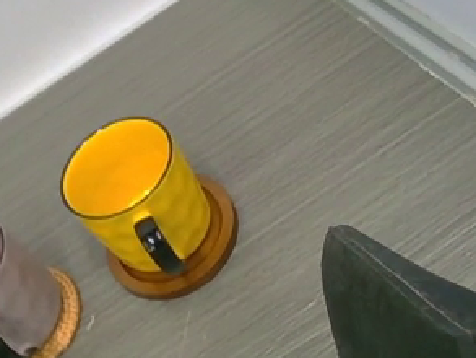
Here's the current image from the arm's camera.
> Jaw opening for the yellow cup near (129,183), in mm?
about 113 millimeters
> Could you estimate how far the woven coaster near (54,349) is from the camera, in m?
about 0.482 meters
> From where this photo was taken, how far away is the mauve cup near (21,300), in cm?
about 45.0 centimeters
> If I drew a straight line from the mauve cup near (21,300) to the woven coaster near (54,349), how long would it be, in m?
about 0.057 meters
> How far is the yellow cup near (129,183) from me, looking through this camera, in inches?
about 19.0 inches
